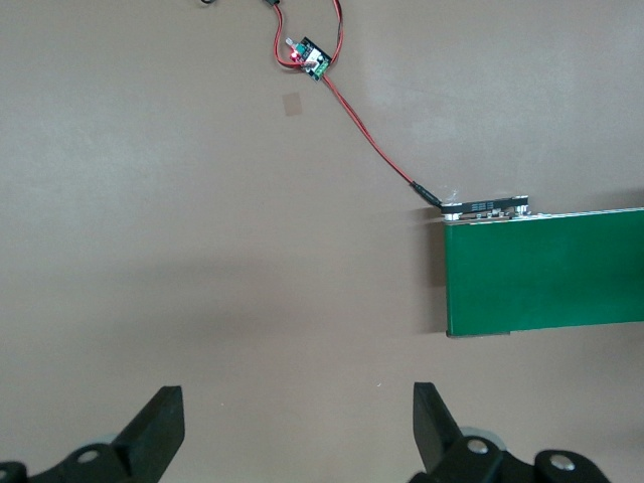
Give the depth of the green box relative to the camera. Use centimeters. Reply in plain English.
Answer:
It's roughly 49.9 centimeters from the lens.
